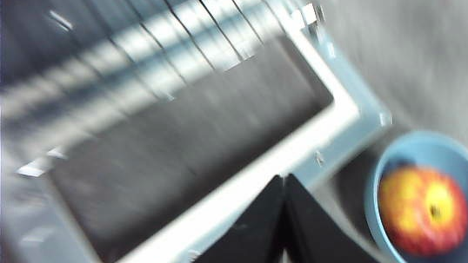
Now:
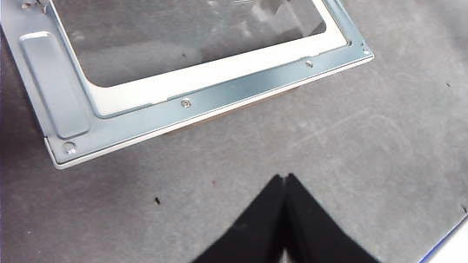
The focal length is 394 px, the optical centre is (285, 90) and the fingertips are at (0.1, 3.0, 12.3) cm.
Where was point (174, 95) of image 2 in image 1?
[181, 250]
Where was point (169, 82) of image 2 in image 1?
[177, 234]
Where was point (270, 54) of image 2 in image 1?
[277, 154]
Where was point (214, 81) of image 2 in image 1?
[222, 215]
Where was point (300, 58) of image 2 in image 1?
[309, 151]
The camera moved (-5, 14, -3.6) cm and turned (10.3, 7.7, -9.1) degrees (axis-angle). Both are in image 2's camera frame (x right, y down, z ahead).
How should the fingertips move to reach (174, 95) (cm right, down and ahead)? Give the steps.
Same point in image 1: (181, 250)
Lens distortion: small
Without the rotation = (181, 250) rotated by (-10.3, -7.7, 9.1) degrees = (74, 325)
Disparity in y = 325 - 95 = 230 px
Pixels from centre = 325 - 90 = 235 px
Depth = (focal length × move down - pixels from centre × move ahead) / disparity = (394 × 14 - 235 × (-3.6)) / 230 = (5516 - (-846)) / 230 = 6362 / 230 = 27.7 cm
Right of the camera = (x - centre x) × depth / focal length = (174 - 285) × 27.7 / 394 = -7.8 cm
Down from the camera = (y - centre y) × depth / focal length = (95 - 90) × 27.7 / 394 = 0.4 cm
Offset = (right, down, depth) - fingertips = (-7.8, 0.4, 27.7) - (0.1, 3.0, 12.3) = (-7.9, -2.6, 15.4) cm
If I closed now, would that point be between the fingertips? no
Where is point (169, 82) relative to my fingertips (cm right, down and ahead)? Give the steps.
Same point in image 1: (177, 234)
Lens distortion: small
Without the rotation = (177, 234) rotated by (-10.3, -7.7, 9.1) degrees = (74, 304)
Disparity in y = 304 - 82 = 222 px
Pixels from centre = 304 - 90 = 214 px
Depth = (focal length × move down - pixels from centre × move ahead) / disparity = (394 × 14 - 214 × (-3.6)) / 222 = (5516 - (-770.4)) / 222 = 6286.4 / 222 = 28.3 cm
Right of the camera = (x - centre x) × depth / focal length = (169 - 285) × 28.3 / 394 = -8.3 cm
Down from the camera = (y - centre y) × depth / focal length = (82 - 90) × 28.3 / 394 = -0.6 cm
Offset = (right, down, depth) - fingertips = (-8.3, -0.6, 28.3) - (0.1, 3.0, 12.3) = (-8.4, -3.6, 16.0) cm
If I closed now, would that point be between the fingertips? no
